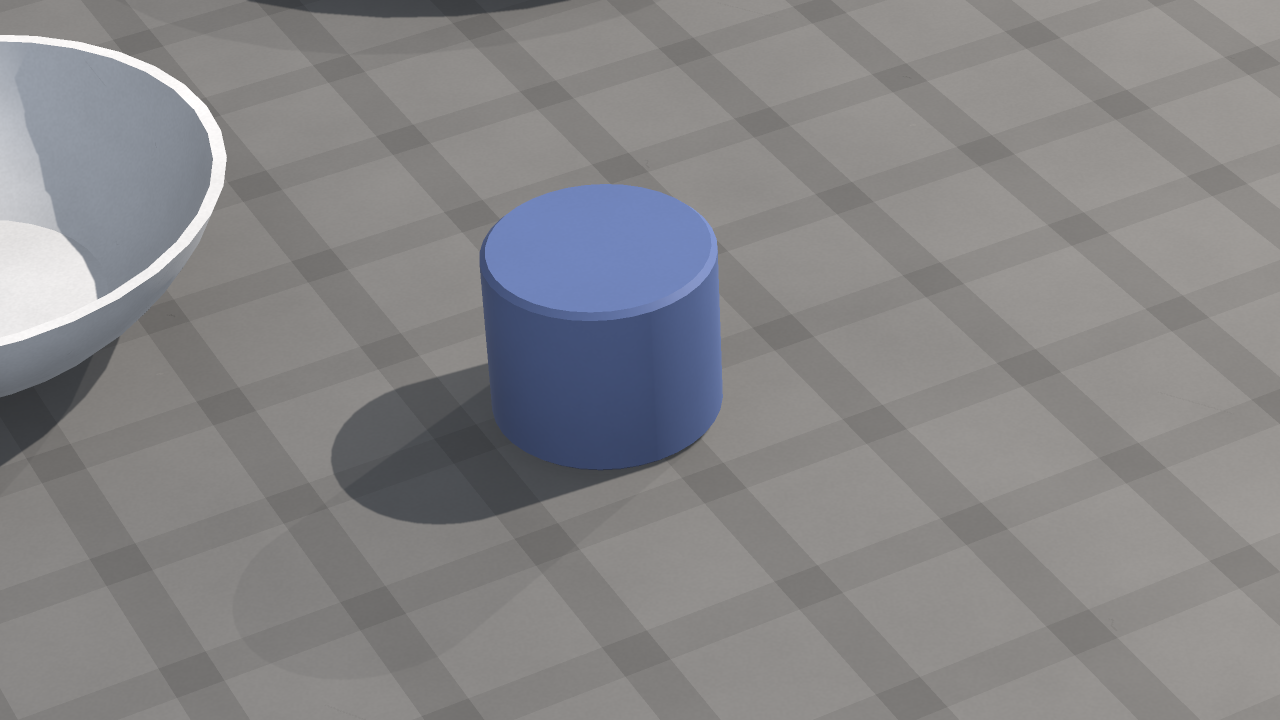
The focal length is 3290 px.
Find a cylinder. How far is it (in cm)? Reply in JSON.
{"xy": [602, 326], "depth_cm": 65.7}
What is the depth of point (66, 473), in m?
0.688
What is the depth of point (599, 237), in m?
0.678
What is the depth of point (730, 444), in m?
0.686
